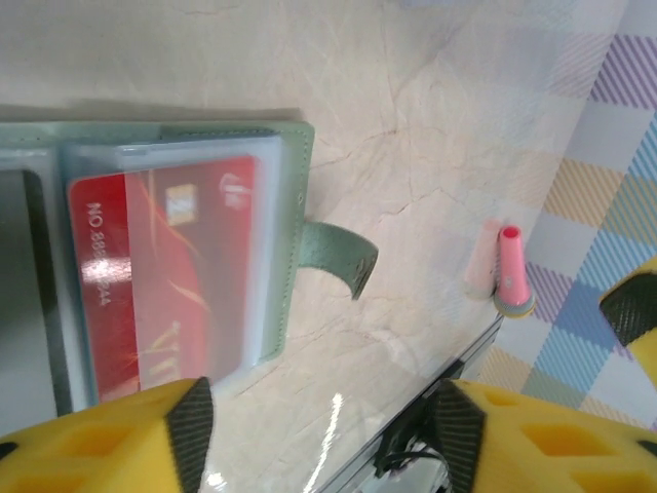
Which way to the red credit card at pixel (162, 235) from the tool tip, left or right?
left

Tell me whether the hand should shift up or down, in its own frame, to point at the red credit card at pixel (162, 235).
up

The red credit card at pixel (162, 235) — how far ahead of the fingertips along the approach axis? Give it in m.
0.030

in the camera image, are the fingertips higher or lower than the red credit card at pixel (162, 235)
lower

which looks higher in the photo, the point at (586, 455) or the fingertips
the fingertips

